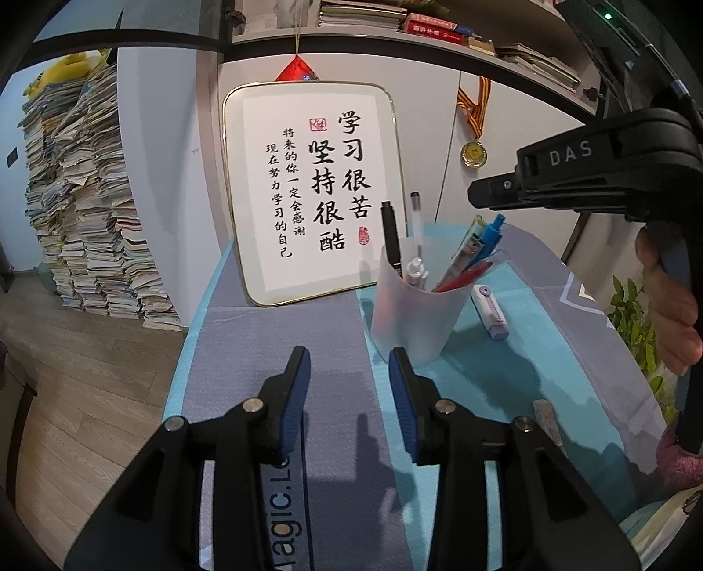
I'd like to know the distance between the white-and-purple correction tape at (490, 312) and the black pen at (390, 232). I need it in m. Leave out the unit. 0.160
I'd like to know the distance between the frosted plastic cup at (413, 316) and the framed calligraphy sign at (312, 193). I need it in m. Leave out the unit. 0.163
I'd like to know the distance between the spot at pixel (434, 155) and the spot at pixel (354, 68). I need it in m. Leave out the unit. 0.268
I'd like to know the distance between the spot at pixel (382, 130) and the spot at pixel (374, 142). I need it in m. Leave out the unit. 0.021
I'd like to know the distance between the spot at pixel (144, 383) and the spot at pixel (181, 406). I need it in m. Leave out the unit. 0.783
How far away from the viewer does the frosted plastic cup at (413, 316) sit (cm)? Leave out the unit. 19.0
